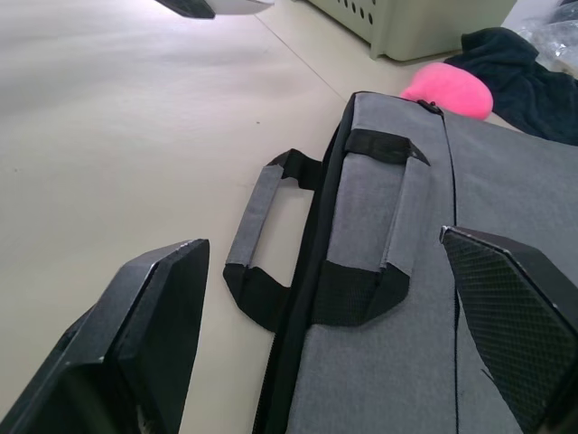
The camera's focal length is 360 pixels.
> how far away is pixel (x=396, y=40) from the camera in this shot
Looks like 17.0 inches.
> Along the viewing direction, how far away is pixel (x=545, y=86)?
16.0 inches, roughly.
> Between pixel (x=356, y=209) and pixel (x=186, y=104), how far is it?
roughly 8.2 inches
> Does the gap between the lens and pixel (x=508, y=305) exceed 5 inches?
no
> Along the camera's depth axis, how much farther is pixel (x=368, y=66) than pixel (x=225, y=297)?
The gap is 9.2 inches.
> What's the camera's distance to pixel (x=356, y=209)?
Pixel (x=356, y=209) sits about 9.1 inches away.
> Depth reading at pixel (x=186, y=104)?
13.5 inches from the camera.
